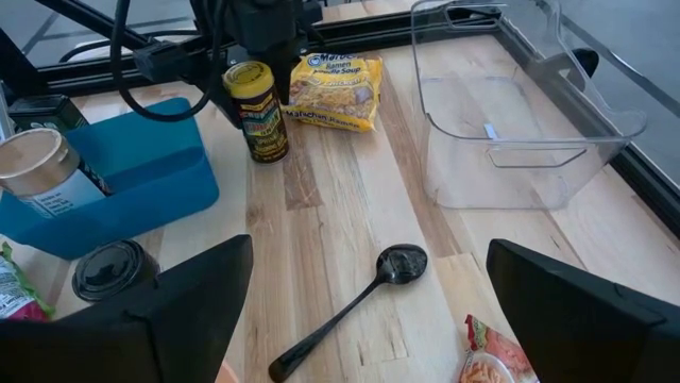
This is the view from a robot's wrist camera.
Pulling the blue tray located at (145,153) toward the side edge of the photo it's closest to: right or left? Left
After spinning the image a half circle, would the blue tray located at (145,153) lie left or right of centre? Right
